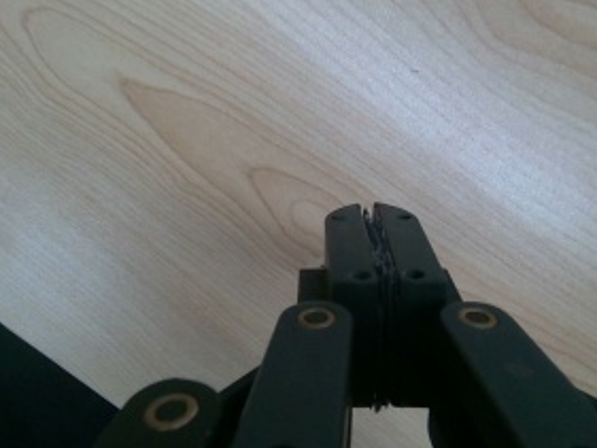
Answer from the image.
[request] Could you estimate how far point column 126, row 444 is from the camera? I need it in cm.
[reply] Approx. 5.1cm.
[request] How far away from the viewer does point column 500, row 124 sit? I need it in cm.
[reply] Approx. 16.7cm.
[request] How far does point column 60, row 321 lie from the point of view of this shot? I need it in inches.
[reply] Approx. 7.1in.
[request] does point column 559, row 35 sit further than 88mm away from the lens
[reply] Yes.
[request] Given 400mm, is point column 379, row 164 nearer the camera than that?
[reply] Yes.
